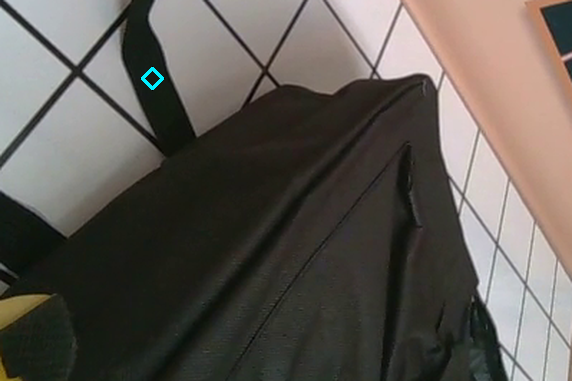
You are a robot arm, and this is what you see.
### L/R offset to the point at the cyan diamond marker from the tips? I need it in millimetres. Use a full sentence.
The left/right gap between the gripper fingers and the point at the cyan diamond marker measures 109mm left.

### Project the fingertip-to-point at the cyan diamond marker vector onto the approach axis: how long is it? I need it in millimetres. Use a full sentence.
The approach-axis offset between the TCP and the point at the cyan diamond marker is 236mm.

